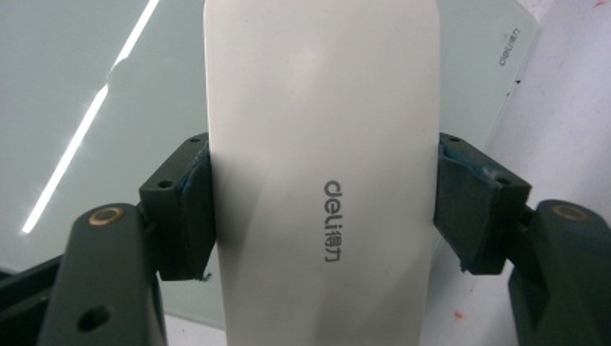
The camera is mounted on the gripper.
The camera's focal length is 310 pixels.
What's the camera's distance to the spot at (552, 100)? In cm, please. about 15.9 centimetres
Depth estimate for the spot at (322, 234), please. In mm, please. about 96 millimetres
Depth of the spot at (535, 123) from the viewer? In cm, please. about 16.1 centimetres
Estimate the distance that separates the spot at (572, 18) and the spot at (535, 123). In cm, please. about 6.2 centimetres
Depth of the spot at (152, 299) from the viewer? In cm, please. about 5.5 centimetres
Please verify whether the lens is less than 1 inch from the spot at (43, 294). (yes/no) no
